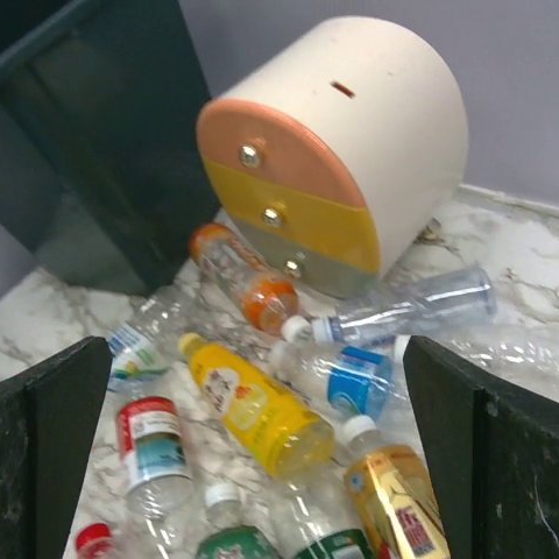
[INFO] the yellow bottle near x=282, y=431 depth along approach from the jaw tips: 0.095 meters.
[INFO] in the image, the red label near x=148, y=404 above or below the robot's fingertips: Below.
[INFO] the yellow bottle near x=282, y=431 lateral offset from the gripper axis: Right by 0.012 meters.
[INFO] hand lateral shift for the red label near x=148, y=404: Left by 0.120 meters.
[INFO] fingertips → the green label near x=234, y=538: 0.300 meters.
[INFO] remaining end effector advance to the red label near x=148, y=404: 0.148 meters.
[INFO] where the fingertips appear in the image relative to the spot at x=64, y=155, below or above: Below.
